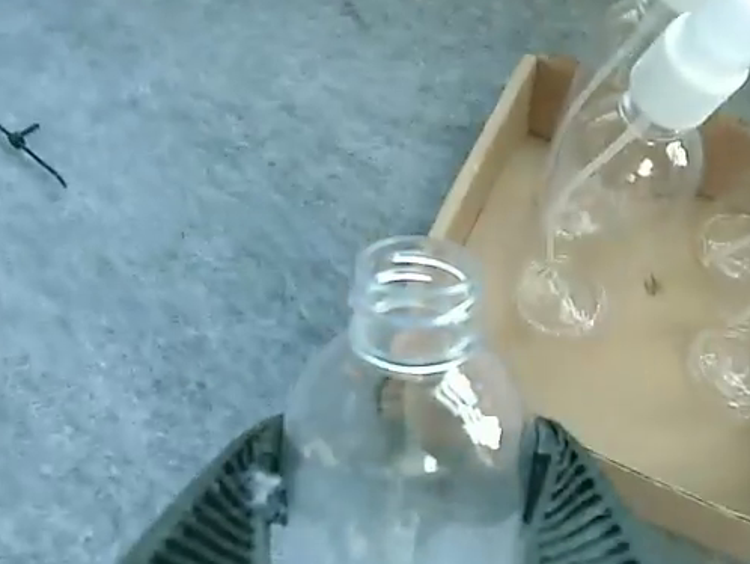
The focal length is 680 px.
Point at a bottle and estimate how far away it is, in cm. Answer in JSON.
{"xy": [407, 419], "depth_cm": 10.8}
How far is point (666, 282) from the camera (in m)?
0.277
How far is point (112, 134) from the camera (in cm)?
29.3
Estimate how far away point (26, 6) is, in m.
0.327
